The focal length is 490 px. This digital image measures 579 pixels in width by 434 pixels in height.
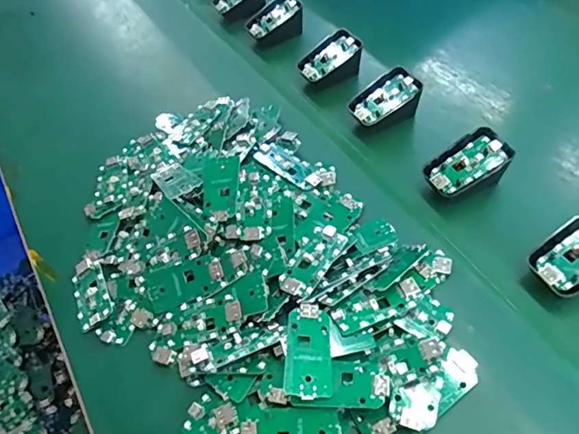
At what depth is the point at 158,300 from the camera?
0.383 metres

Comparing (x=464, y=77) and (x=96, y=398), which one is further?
(x=464, y=77)

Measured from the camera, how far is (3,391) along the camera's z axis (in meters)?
0.713

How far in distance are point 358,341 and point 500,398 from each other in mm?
97

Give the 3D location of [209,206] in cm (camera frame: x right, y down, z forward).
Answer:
(-6.8, -0.9, 41.2)

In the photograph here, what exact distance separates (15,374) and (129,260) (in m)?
0.460

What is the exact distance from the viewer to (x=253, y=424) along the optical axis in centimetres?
32.0

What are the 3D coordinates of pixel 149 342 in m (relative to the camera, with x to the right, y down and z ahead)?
(-0.108, 0.097, 0.376)

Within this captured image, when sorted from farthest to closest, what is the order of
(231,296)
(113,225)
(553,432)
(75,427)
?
(75,427)
(113,225)
(231,296)
(553,432)

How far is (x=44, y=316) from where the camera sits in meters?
0.776

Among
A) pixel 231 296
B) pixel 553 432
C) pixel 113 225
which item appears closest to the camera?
pixel 553 432

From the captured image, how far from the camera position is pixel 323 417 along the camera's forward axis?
321 millimetres

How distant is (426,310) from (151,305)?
20.9cm

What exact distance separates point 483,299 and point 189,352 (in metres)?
0.223

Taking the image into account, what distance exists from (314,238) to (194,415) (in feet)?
0.511

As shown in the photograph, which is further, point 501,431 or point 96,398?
point 96,398

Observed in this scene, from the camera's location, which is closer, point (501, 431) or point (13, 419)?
point (501, 431)

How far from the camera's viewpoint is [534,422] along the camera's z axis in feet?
1.029

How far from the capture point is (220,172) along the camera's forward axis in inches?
16.63

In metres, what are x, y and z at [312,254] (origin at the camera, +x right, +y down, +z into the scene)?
(0.017, 0.028, 0.377)

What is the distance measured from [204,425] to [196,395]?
0.072 ft

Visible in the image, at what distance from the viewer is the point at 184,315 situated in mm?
373

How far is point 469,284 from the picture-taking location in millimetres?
378
